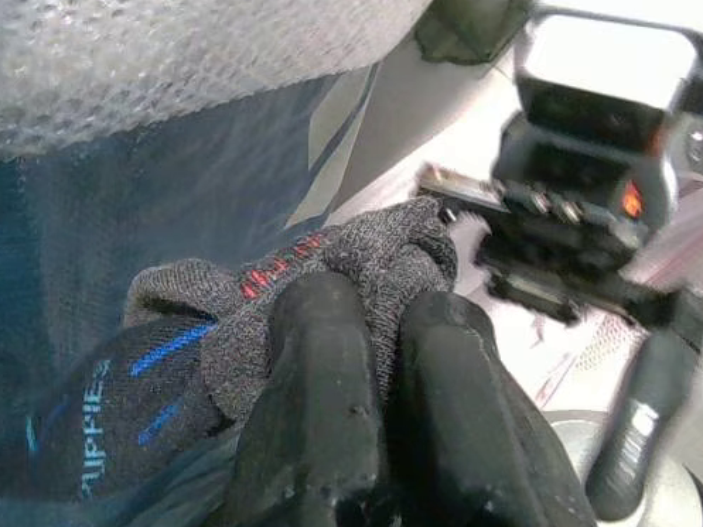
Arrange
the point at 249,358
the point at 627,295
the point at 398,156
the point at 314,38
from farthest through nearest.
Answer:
the point at 398,156
the point at 314,38
the point at 627,295
the point at 249,358

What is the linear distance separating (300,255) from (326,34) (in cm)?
16.6

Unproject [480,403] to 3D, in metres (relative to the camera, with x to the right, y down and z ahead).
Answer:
(0.014, 0.016, 0.066)

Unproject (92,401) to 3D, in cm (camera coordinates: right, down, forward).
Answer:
(-5.6, 3.0, 12.3)

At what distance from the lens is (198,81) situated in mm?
202

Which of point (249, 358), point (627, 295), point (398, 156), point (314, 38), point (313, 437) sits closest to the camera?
point (313, 437)

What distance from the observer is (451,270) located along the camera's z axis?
0.112m

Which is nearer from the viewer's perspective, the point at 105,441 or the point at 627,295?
the point at 105,441

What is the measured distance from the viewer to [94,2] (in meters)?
0.139

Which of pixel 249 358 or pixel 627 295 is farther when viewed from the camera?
pixel 627 295

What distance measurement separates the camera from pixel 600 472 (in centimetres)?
14.1

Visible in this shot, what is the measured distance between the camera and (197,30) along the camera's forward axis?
0.582 feet

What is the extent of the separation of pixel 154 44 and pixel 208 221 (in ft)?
0.457

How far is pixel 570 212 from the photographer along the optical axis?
16.6cm

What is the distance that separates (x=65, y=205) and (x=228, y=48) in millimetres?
80

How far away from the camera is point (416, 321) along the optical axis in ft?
0.278

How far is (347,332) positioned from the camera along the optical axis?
0.075 metres

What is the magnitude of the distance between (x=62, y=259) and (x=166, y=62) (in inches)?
3.53

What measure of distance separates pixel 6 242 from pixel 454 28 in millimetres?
410

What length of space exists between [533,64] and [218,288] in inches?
3.62

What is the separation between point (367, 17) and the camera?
270 millimetres

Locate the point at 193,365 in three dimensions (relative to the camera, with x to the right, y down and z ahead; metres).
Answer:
(-0.032, 0.021, 0.116)

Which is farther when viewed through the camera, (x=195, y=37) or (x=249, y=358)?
(x=195, y=37)
